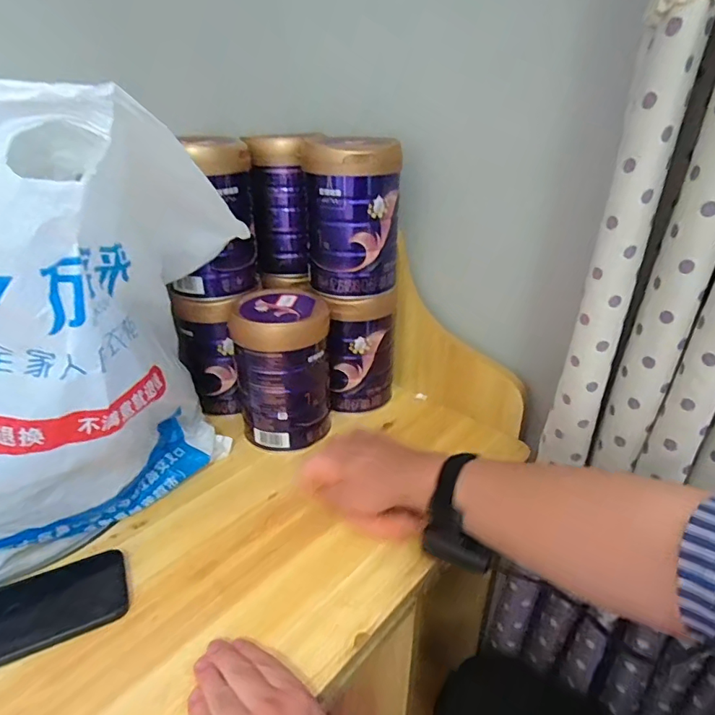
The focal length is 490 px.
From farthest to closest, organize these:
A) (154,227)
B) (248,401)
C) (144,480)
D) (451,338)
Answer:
1. (451,338)
2. (248,401)
3. (144,480)
4. (154,227)

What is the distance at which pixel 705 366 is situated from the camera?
407 millimetres

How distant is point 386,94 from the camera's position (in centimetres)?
78.6

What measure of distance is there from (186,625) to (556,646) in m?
0.48

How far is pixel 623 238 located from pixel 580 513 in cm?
23.2

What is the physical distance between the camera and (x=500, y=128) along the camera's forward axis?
0.72 m

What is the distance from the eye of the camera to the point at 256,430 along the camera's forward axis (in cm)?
65.8

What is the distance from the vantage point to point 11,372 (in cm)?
40.4

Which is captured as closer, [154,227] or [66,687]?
[66,687]

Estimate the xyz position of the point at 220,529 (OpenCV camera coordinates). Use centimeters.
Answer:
(-15.4, 19.4, 54.8)

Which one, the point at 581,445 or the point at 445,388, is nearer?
the point at 581,445

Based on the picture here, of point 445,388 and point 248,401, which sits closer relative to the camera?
point 248,401

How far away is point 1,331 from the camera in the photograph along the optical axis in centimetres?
38.9

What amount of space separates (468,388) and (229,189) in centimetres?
43.2

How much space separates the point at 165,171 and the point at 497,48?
45.1 centimetres

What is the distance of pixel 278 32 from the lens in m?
0.75

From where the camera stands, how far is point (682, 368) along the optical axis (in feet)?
1.41

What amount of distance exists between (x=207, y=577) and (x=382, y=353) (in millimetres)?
379

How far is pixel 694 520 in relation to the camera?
321 millimetres

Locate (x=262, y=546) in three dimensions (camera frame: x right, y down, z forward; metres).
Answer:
(-0.102, 0.202, 0.519)

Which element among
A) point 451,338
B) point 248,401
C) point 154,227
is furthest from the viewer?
point 451,338

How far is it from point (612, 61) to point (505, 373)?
1.277ft

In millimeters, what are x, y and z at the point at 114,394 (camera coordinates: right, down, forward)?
(-221, 34, 442)
